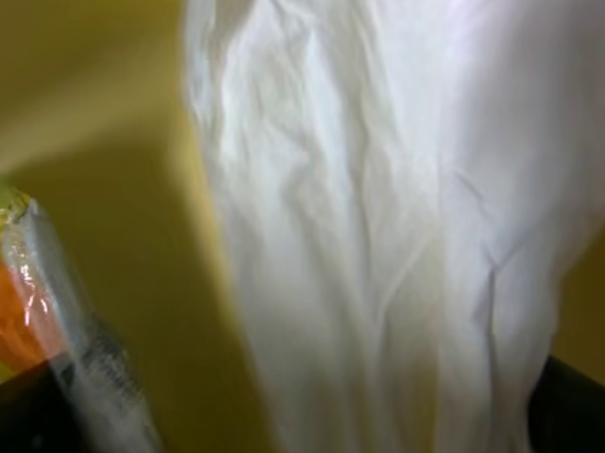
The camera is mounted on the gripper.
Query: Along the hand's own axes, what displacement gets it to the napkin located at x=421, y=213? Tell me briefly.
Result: Should be 2.6 cm to the right, 3.1 cm up and 2.1 cm forward.
